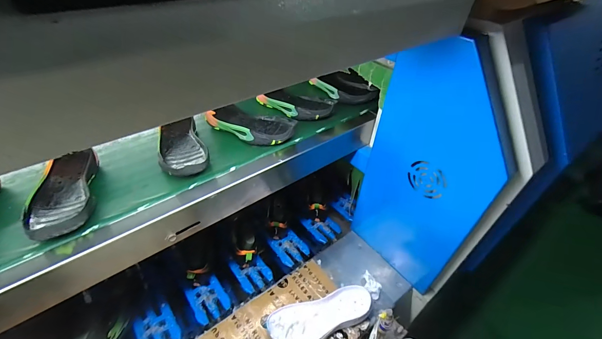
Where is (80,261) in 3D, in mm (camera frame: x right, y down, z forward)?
(-341, 141, 435)

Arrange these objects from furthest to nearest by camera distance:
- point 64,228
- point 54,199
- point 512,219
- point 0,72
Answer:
point 512,219 > point 54,199 > point 64,228 > point 0,72

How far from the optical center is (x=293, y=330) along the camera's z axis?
2.268ft

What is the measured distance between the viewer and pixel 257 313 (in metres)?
0.74

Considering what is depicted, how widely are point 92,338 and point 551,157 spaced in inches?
40.24

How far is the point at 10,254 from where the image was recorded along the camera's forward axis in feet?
1.38

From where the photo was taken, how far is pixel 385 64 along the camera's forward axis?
660 millimetres

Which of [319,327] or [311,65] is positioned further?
[319,327]

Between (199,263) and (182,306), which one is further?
(182,306)

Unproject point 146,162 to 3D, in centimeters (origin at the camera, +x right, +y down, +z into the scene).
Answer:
(-32.6, -1.6, 59.2)

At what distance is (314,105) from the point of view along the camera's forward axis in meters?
0.77

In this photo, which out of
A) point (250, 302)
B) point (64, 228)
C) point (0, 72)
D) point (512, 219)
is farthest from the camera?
point (250, 302)

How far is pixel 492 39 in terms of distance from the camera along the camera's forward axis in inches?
18.98

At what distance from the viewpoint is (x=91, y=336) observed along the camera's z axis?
62.1 cm

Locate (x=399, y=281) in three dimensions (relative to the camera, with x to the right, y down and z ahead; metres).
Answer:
(0.286, 0.328, 0.841)

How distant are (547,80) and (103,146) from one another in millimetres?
892

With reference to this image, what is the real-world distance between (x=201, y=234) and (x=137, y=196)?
300mm

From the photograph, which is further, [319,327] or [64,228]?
[319,327]

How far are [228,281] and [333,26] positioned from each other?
89.9 centimetres

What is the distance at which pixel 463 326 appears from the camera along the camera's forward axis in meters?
1.41

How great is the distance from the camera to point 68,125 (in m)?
0.31

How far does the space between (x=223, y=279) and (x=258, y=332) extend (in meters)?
0.36

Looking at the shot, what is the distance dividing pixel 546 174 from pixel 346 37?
18.71 inches
